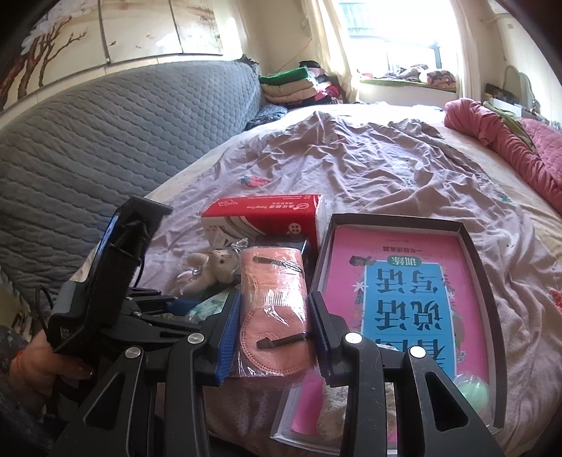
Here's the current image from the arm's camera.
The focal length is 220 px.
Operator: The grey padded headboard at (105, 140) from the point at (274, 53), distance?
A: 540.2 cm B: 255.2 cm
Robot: B
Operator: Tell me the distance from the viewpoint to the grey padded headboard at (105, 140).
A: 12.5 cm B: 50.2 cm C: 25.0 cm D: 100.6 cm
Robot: B
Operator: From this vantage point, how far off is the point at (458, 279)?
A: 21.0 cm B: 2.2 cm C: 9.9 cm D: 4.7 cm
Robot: A
